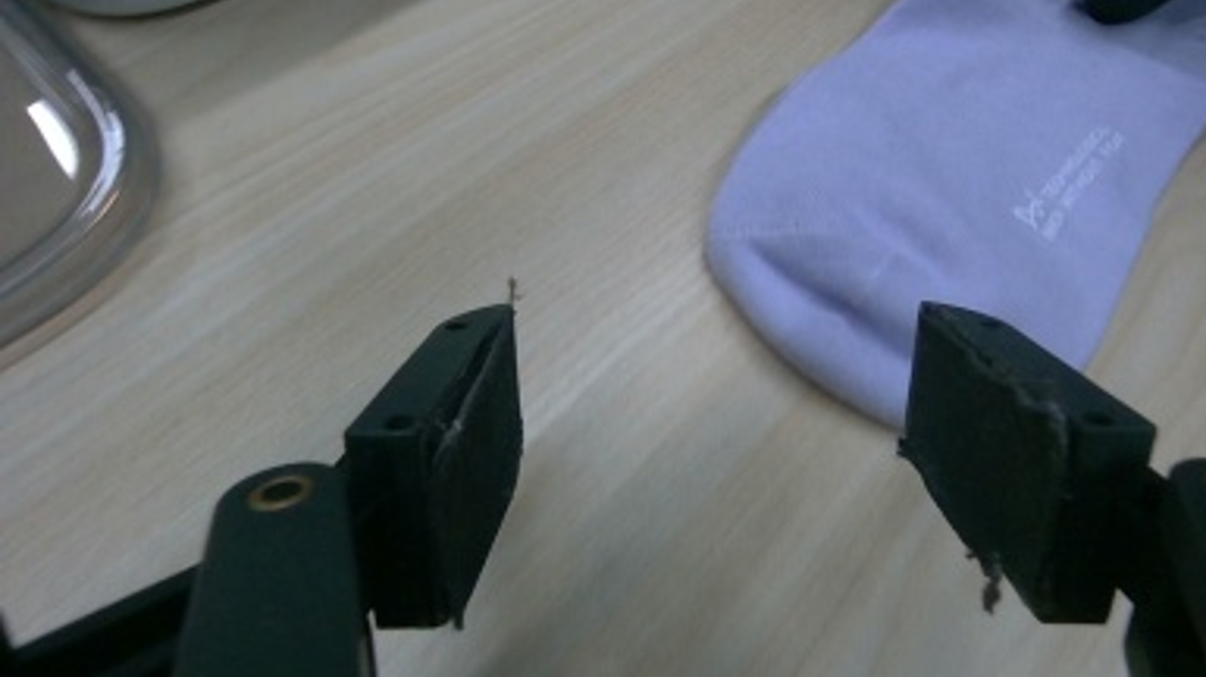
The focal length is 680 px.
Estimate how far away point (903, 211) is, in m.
0.147
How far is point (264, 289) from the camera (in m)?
0.131
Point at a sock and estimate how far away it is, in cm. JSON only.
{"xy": [953, 170], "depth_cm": 15.7}
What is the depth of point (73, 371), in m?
0.120
